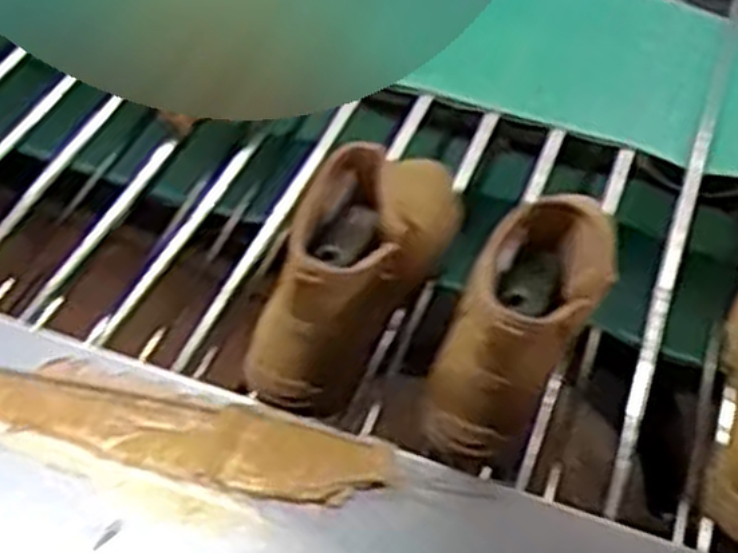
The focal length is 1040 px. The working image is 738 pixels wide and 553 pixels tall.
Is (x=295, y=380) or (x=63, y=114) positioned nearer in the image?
(x=295, y=380)

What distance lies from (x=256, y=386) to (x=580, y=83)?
24.52 inches

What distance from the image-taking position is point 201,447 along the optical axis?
75.2 cm

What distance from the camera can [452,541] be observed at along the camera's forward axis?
27.48 inches

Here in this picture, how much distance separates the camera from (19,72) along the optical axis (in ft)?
3.73

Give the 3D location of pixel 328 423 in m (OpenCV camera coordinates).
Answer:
(-0.031, 0.113, 0.800)

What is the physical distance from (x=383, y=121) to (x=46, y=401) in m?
0.52

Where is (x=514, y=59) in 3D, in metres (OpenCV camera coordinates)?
(0.168, -0.250, 1.203)

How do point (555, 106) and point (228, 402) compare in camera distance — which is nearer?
point (228, 402)

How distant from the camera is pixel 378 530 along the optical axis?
71.3 cm

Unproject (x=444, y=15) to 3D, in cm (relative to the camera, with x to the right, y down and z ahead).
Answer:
(8.3, -29.1, 116.4)

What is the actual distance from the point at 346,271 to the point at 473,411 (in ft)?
0.45

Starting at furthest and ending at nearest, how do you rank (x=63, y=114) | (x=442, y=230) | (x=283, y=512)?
(x=63, y=114) → (x=442, y=230) → (x=283, y=512)

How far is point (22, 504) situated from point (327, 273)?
259mm

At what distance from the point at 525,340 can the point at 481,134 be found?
1.377 ft

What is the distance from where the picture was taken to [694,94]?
1246 millimetres

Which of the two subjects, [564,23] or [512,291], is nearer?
[512,291]

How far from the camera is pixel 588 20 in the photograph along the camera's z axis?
4.144 ft

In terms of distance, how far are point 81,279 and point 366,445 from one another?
709mm

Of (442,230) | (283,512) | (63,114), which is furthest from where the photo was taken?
(63,114)

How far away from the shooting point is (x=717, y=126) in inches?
44.24

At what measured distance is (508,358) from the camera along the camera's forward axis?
719mm

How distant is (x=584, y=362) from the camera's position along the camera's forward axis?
1329 millimetres
